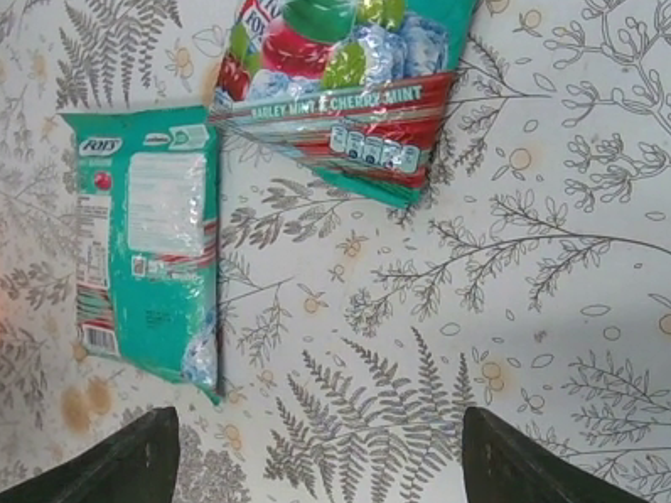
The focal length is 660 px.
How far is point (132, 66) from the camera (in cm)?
41.6
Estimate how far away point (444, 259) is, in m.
0.307
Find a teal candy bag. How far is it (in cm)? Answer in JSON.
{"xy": [145, 164], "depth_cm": 39.2}
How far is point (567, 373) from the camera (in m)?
0.281
